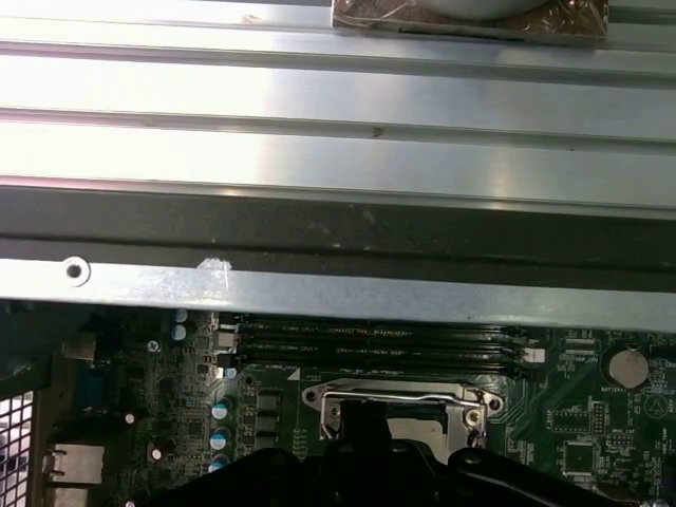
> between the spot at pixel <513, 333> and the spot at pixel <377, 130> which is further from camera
the spot at pixel <377, 130>
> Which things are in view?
There is a green circuit board, a ridged metal surface, a flat metal edge, a black gripper and part of a brown item with clear plastic at the top.
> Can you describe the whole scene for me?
A ridged silver metal surface fills the upper part of the view, with a dark band and a flat metal edge below it. Beneath that edge is a green circuit board with memory slots and a metal-framed socket. A dark gripper reaches in from the bottom, partly hiding the socket.
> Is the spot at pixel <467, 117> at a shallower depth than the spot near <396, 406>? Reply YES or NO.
NO
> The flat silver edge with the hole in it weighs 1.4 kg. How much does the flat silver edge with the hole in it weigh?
It weighs 1.4 kg.
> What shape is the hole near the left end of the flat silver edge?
Round
